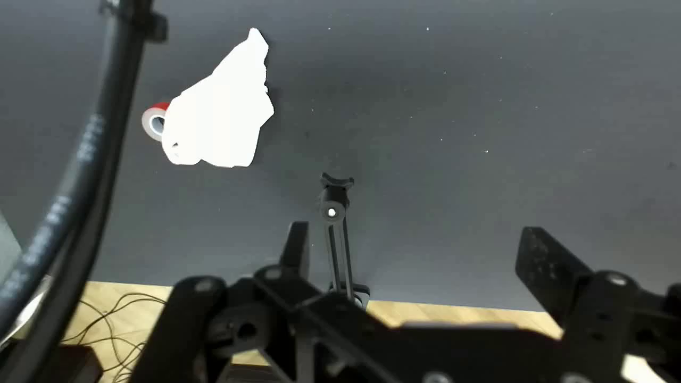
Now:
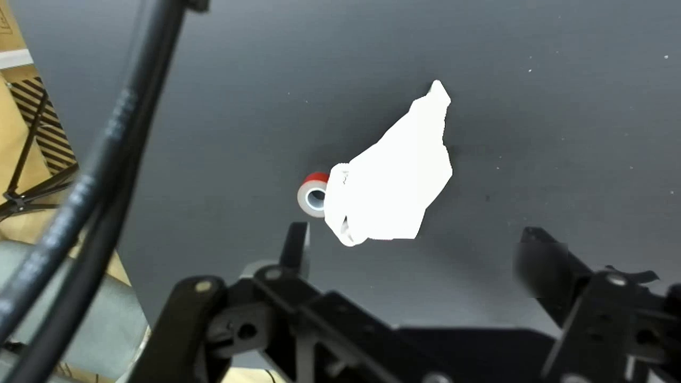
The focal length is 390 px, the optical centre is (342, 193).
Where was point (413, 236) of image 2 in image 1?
[246, 165]
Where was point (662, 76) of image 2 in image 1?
[425, 43]
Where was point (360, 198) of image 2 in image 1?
[190, 125]
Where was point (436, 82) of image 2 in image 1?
[253, 29]
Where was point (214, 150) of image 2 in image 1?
[62, 73]
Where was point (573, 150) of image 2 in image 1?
[367, 99]
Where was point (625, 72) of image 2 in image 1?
[399, 37]
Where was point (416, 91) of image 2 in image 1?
[237, 36]
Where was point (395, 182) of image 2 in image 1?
[222, 114]
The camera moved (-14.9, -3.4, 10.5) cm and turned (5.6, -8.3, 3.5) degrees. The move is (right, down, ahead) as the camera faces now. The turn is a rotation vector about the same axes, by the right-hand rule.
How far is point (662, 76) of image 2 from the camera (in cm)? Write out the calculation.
In image 1: (425, 43)
Lens distortion: small
Corrected for the turn = (425, 43) rotated by (-5.6, 8.3, -3.5) degrees = (474, 74)
Disparity in x = 474 - 662 = -188 px
Pixels from centre = 474 - 342 = 132 px
Depth = (focal length · move right - pixels from centre · move ahead) / disparity = (390 · (-14.9) - 132 · 10.5) / (-188) = (-5811 - 1386) / (-188) = -7197 / (-188) = 38.3 cm
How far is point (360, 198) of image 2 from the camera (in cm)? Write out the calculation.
In image 1: (190, 125)
Lens distortion: small
Corrected for the turn = (190, 125) rotated by (-5.6, 8.3, -3.5) degrees = (251, 173)
Disparity in x = 251 - 360 = -109 px
Pixels from centre = 251 - 342 = -91 px
Depth = (focal length · move right - pixels from centre · move ahead) / disparity = (390 · (-14.9) - (-91) · 10.5) / (-109) = (-5811 - (-955.5)) / (-109) = -4855.5 / (-109) = 44.5 cm
